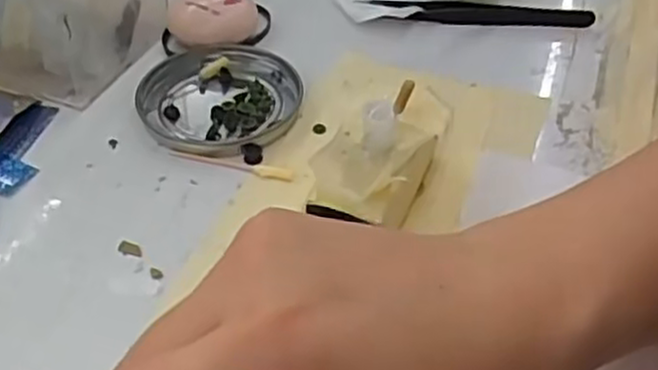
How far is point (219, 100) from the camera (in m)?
0.371
